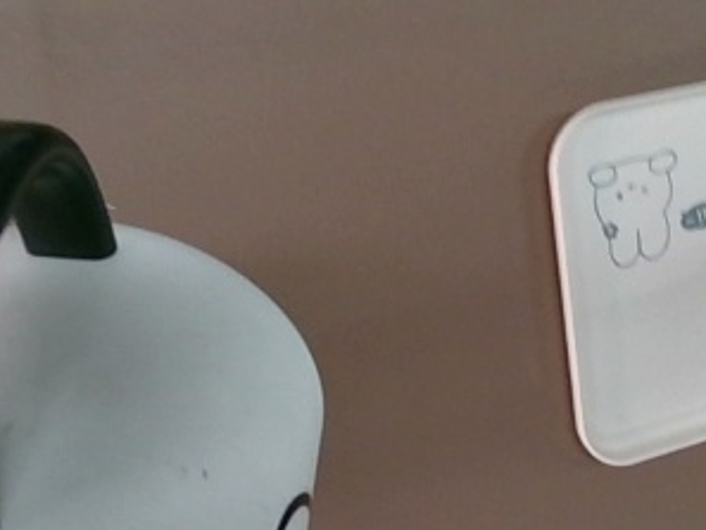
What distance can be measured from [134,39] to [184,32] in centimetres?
2.4

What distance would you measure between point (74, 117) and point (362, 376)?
203 millimetres

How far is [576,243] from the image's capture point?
0.54 metres

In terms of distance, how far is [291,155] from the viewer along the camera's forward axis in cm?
48.2

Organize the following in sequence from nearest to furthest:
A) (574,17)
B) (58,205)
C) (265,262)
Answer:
1. (58,205)
2. (265,262)
3. (574,17)

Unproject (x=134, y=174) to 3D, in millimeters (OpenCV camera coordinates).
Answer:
(-108, -44, 457)

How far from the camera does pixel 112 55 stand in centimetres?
44.8

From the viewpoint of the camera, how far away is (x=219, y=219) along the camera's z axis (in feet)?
1.56

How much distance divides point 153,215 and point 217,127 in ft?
0.18

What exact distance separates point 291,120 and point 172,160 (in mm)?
64

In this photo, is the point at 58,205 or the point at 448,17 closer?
the point at 58,205

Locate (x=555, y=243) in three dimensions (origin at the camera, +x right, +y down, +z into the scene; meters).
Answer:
(0.116, -0.011, 0.539)

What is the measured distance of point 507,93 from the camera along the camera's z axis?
51.6cm

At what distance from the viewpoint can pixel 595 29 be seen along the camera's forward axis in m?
0.53

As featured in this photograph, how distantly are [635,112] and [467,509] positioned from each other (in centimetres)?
25.0

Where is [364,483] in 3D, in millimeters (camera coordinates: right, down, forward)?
(7, 126, 520)

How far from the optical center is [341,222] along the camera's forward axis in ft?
1.62

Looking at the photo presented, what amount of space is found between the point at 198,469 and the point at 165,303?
31 millimetres

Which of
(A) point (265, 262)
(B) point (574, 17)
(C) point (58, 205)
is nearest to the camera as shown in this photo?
(C) point (58, 205)

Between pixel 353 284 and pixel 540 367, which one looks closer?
pixel 353 284

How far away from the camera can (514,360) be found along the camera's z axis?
541 mm

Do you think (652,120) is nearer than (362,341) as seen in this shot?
No

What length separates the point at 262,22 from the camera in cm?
46.9
